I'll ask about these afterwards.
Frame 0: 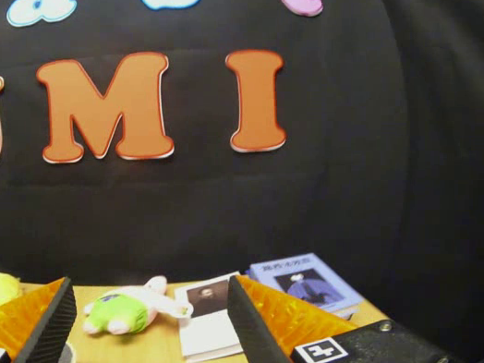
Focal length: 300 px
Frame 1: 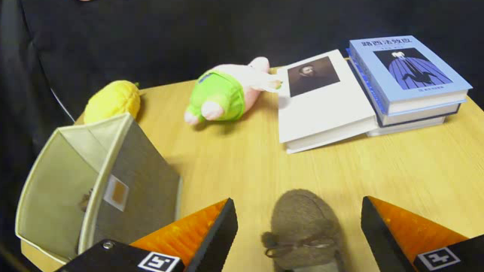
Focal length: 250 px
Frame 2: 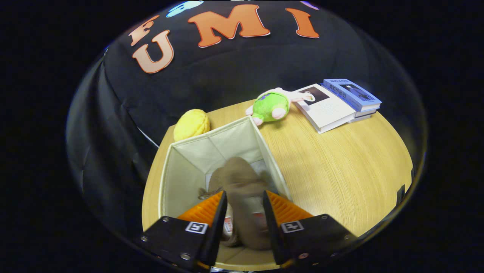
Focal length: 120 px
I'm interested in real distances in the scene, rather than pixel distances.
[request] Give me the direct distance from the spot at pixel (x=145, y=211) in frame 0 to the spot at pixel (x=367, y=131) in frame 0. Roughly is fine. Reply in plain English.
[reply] ~730 mm
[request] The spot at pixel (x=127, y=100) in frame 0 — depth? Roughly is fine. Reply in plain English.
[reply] Close to 714 mm.
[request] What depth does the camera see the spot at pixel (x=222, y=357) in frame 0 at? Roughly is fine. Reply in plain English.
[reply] Maybe 480 mm.
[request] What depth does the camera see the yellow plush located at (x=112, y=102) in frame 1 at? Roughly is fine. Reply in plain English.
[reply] Approximately 554 mm.
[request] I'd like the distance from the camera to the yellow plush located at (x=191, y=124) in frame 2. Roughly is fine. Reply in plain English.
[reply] 419 mm from the camera.
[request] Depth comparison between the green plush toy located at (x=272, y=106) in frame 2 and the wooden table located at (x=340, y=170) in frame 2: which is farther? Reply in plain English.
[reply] The green plush toy.
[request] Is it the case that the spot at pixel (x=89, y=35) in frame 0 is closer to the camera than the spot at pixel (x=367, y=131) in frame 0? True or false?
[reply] true
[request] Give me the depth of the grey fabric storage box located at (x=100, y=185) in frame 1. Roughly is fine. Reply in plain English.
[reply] Close to 229 mm.
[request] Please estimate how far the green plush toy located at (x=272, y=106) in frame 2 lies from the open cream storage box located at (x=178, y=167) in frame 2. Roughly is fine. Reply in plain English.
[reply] It comes to 318 mm.
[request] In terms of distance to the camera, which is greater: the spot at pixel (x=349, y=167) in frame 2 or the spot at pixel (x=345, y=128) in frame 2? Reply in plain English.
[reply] Looks like the spot at pixel (x=345, y=128) in frame 2.
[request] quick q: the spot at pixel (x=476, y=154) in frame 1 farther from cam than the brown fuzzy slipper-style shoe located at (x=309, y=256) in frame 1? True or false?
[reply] true
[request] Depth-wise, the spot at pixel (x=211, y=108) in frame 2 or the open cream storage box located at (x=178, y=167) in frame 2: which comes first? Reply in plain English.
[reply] The closer one is the open cream storage box located at (x=178, y=167) in frame 2.
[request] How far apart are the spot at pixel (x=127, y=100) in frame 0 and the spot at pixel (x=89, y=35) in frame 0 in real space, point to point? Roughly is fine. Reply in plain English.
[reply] It's about 244 mm.
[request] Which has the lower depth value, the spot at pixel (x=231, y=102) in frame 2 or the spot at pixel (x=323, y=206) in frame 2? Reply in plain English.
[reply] The spot at pixel (x=323, y=206) in frame 2.
